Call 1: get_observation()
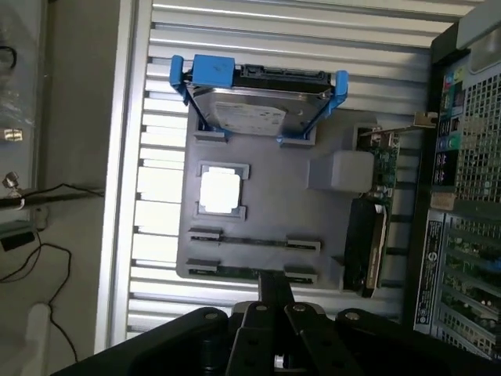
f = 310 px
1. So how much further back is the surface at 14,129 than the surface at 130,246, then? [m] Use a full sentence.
Relative to the surface at 130,246, the surface at 14,129 is further back by 0.729 metres.
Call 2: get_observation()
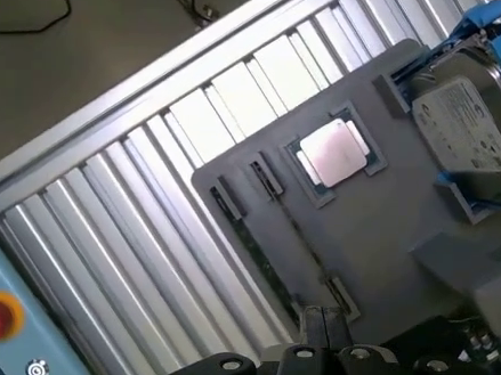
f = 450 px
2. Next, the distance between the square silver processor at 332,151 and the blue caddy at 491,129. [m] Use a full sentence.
A straight line from the square silver processor at 332,151 to the blue caddy at 491,129 would be 0.126 metres long.
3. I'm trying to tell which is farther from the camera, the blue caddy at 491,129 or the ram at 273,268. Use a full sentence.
Depth comparison of the blue caddy at 491,129 and the ram at 273,268: the farther is the ram.
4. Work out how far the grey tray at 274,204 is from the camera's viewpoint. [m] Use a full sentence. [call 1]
Relative to the camera, the grey tray at 274,204 sits at a depth of 0.354 metres.
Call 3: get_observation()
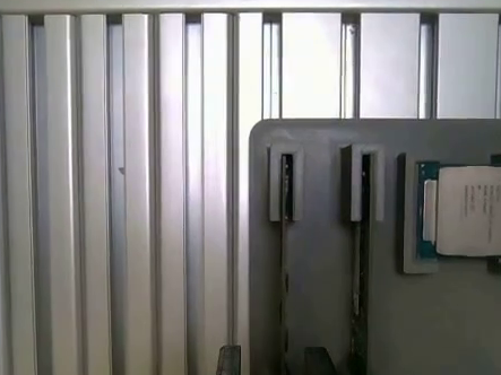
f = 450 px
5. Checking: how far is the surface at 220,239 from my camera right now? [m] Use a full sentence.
The surface at 220,239 sits 0.232 metres from the camera.
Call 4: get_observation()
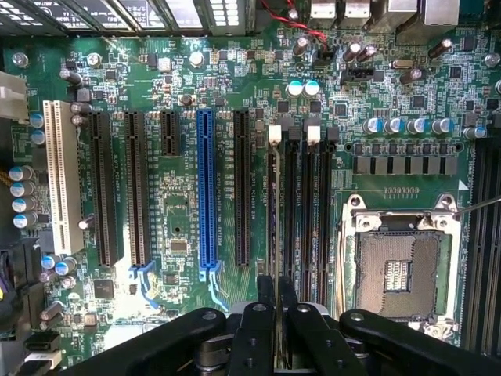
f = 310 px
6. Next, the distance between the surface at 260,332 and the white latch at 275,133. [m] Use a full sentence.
A string stretched from the surface at 260,332 to the white latch at 275,133 would measure 0.103 metres.
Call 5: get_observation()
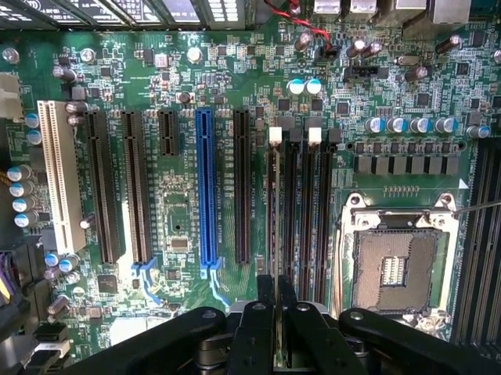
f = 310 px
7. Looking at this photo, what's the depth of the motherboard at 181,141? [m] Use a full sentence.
The distance between the camera and the motherboard at 181,141 comes out to 0.179 metres.
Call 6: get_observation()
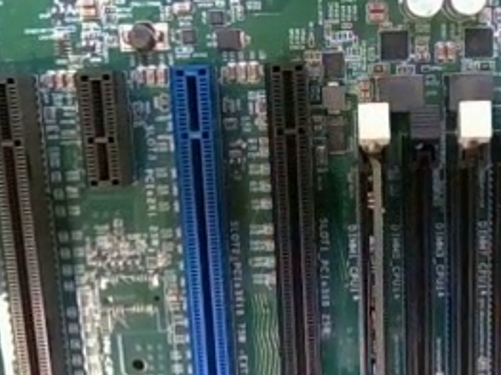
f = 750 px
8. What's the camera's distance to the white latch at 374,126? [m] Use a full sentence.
The depth of the white latch at 374,126 is 0.153 metres.
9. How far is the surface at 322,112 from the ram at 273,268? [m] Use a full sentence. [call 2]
The actual distance between the surface at 322,112 and the ram at 273,268 is close to 0.129 metres.
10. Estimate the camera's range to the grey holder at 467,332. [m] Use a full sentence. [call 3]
Relative to the camera, the grey holder at 467,332 sits at a depth of 0.221 metres.
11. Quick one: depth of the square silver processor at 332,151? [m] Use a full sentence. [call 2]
Looking through the camera, the square silver processor at 332,151 is about 0.334 metres away.
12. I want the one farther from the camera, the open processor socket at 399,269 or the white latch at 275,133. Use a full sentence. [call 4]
Checking the open processor socket at 399,269 against the white latch at 275,133, the farther from the camera turns out to be the open processor socket.
